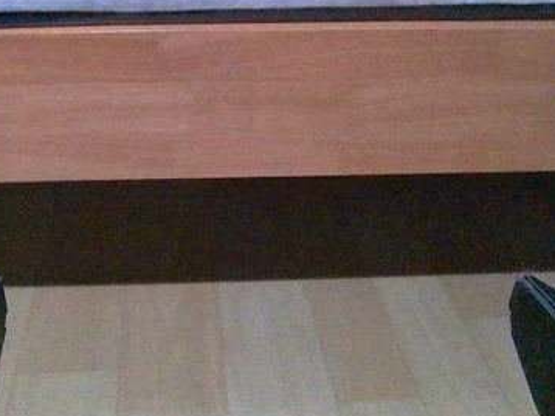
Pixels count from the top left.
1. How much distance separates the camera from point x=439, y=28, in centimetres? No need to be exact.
60
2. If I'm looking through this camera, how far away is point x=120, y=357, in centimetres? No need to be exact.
76
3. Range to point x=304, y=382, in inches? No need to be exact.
30
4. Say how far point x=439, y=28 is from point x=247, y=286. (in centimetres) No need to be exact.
44
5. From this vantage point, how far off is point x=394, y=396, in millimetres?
755
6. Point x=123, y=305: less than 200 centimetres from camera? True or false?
True
